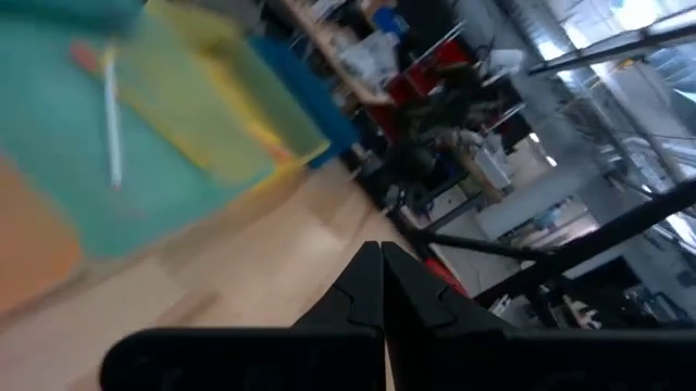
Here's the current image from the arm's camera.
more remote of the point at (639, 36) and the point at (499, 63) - the point at (639, 36)
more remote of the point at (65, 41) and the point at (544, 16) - the point at (544, 16)
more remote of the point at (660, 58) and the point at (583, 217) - the point at (583, 217)
